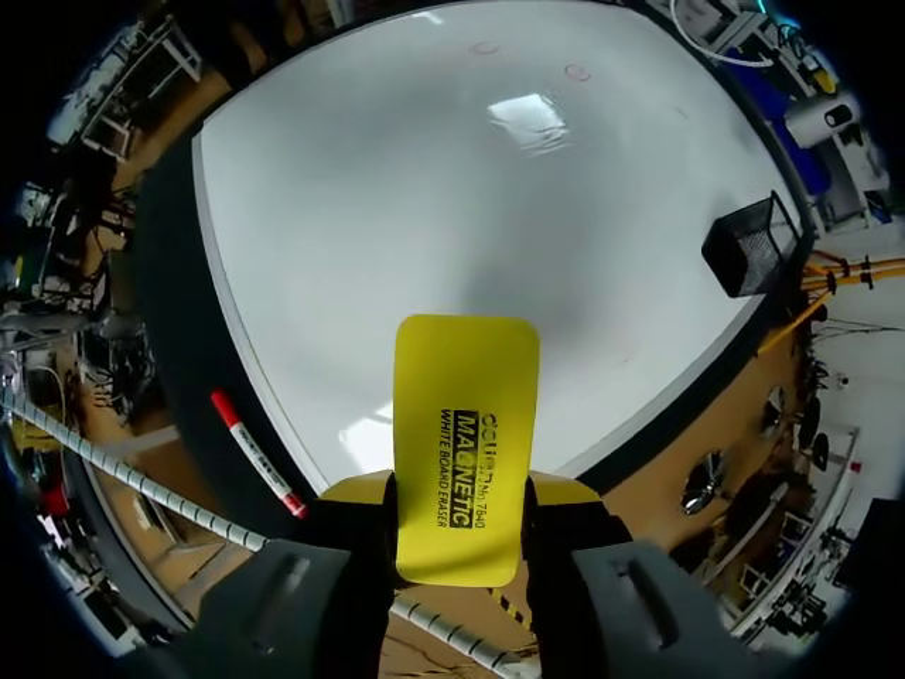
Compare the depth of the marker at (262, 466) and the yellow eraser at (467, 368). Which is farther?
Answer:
The marker.
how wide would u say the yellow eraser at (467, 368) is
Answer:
44 millimetres.
